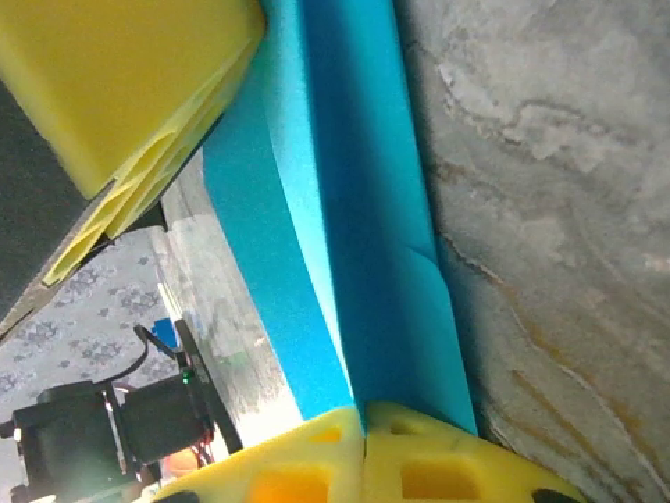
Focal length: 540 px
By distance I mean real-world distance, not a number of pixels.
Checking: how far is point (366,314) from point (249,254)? 7 cm
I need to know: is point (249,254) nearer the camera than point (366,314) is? no
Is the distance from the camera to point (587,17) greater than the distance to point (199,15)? no
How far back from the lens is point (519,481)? 7 cm
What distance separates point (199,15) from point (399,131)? 4 cm
